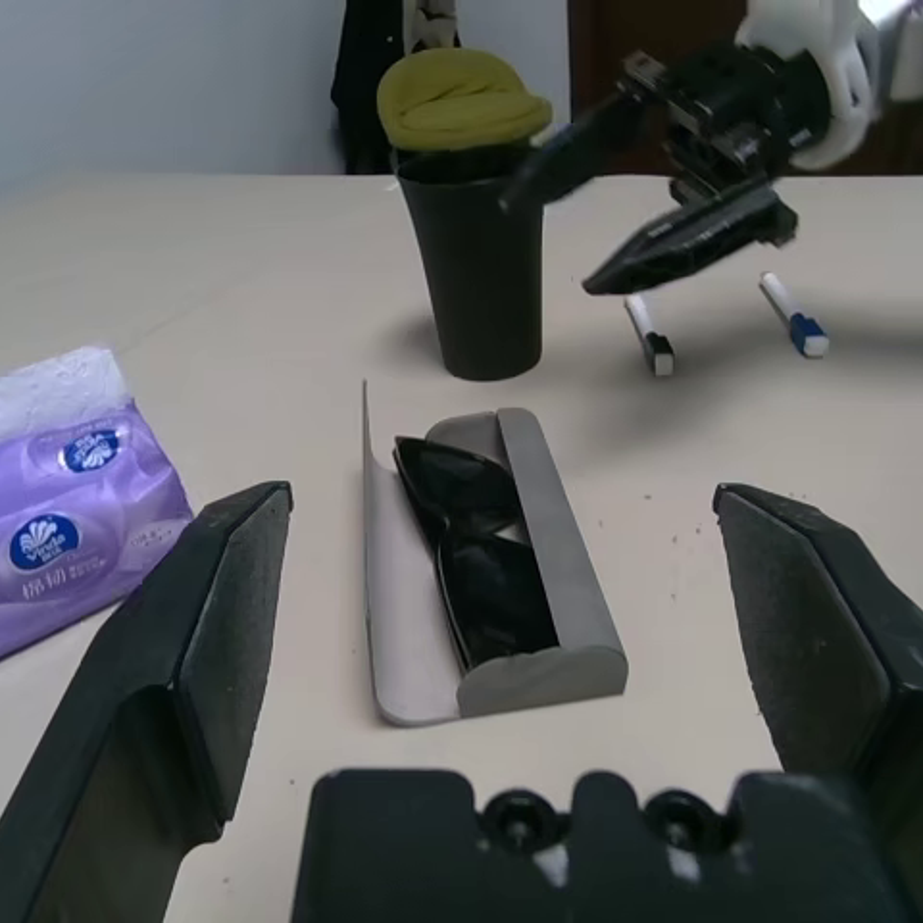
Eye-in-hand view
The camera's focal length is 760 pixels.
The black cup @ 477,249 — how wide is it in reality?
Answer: Around 6.2 centimeters across.
